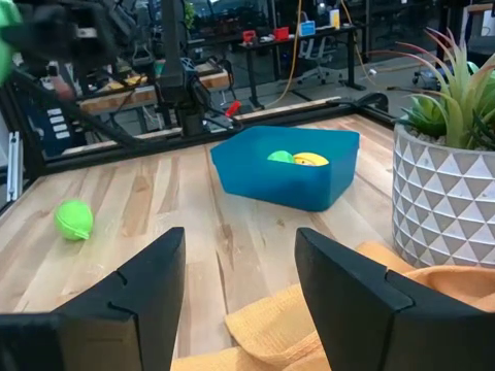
Could you work out how far sideways the hand must move to line up with the tupperware in centimeters?
Approximately 7.3 centimeters right.
Right or left: which way to slide the gripper toward the lime toy?
Left, I think.
Checking: how far is the lime toy from my camera right now in centimeters?
Depth: 45.7 centimeters.
